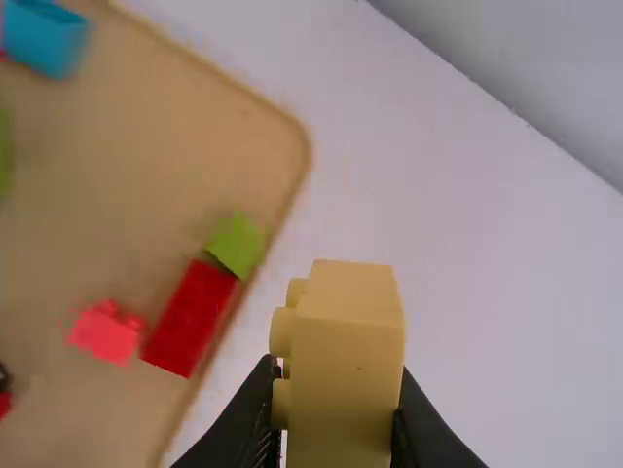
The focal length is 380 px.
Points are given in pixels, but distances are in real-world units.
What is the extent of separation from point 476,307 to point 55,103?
0.33 m

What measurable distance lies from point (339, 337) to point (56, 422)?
232 millimetres

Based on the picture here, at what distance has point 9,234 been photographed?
0.22m

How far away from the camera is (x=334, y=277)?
0.08 meters

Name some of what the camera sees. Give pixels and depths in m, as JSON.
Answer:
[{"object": "wood tray", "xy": [238, 175], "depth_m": 0.261}]

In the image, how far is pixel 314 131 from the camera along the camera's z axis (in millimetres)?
285

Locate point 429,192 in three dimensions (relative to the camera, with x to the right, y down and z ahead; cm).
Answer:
(9.0, -3.7, 31.2)

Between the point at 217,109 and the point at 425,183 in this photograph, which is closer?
the point at 217,109

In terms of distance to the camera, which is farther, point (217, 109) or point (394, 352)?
point (217, 109)

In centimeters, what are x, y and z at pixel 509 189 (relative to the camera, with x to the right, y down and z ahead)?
(17.0, -4.3, 33.9)

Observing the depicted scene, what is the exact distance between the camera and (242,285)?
10.08 inches

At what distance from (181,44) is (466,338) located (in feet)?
1.00

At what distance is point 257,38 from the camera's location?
0.912 ft

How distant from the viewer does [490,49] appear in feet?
1.09

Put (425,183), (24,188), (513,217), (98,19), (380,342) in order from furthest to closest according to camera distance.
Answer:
1. (513,217)
2. (425,183)
3. (98,19)
4. (24,188)
5. (380,342)

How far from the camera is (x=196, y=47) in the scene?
25.8cm

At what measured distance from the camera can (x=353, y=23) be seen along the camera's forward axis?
1.003 feet

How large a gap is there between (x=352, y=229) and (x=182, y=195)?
12.3 cm
